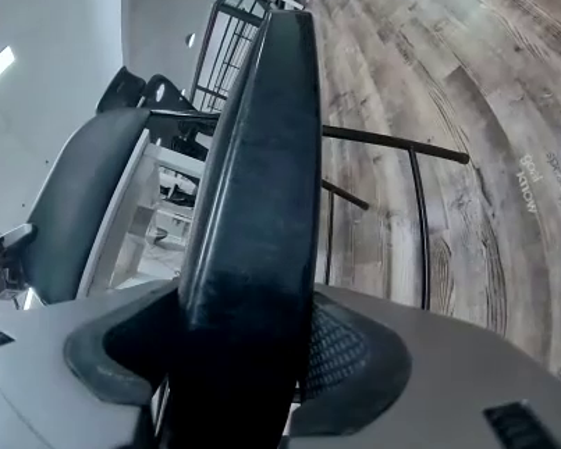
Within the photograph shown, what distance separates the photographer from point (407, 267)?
54.5 centimetres

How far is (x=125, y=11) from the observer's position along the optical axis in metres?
1.28

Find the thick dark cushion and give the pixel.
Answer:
(262, 139)

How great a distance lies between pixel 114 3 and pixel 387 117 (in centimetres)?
320.8

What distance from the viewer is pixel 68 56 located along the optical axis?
1.55 meters

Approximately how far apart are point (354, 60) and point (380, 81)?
0.31m

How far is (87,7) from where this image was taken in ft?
3.29

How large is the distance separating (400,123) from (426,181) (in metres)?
0.23

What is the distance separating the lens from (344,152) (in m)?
0.86

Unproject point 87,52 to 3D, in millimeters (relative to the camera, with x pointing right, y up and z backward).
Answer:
(-2876, 2527, -1606)

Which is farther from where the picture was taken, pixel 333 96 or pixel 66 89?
pixel 66 89

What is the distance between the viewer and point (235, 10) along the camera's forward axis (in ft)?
5.08

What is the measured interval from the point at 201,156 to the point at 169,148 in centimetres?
19.0

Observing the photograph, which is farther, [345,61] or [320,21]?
[320,21]

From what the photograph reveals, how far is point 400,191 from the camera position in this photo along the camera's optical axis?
60.8cm

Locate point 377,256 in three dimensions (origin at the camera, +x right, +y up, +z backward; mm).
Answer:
(290, -101, -634)

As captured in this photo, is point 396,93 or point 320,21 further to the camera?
point 320,21

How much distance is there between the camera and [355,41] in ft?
2.86
